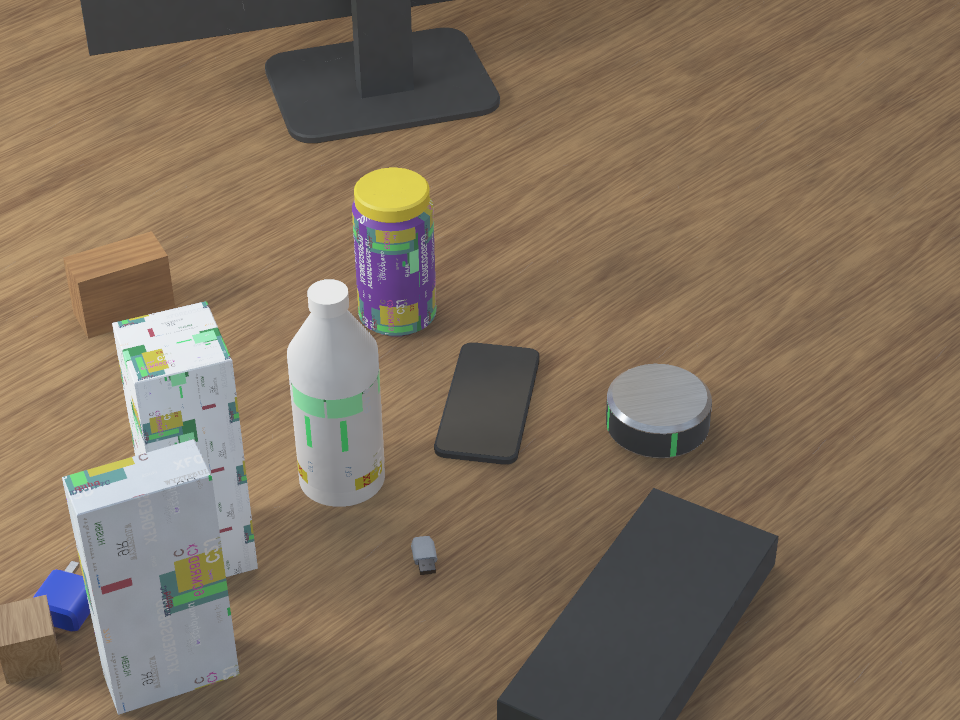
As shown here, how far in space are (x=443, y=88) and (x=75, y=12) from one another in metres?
0.447

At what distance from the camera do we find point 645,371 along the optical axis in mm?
1534

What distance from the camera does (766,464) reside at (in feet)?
4.917

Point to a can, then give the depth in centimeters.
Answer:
[658, 410], 149.7 centimeters

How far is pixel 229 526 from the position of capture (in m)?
1.377

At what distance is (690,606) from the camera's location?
4.396ft

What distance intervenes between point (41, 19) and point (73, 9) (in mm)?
38

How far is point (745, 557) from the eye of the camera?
1.376 meters

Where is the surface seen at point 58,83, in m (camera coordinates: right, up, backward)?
(-0.440, 0.289, -1.949)

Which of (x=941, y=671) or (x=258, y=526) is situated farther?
(x=258, y=526)

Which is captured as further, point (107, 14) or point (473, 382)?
point (107, 14)

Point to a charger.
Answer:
[66, 597]

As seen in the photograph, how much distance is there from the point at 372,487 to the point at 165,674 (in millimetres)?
245

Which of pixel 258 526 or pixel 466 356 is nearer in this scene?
pixel 258 526

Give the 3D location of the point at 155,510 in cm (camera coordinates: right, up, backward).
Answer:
(-21.0, -9.7, -120.6)

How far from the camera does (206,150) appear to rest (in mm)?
1851

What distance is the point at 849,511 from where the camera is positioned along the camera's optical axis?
57.37 inches

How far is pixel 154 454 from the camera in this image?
1.224 meters

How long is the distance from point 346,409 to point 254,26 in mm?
589
